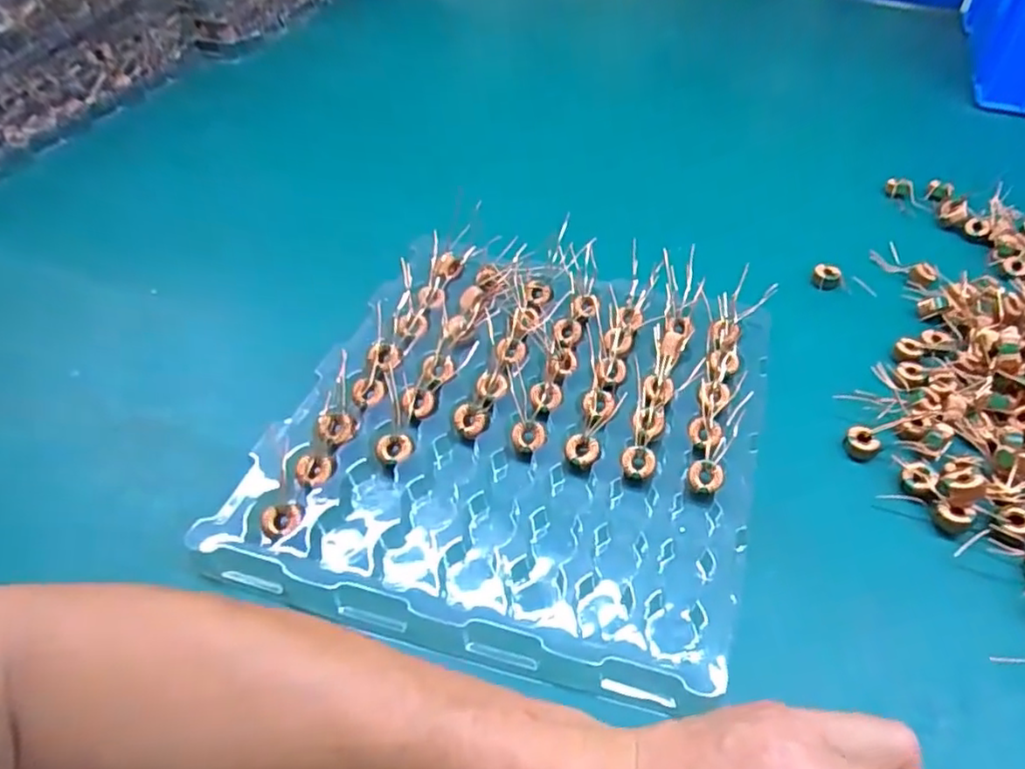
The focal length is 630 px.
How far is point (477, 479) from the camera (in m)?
0.387
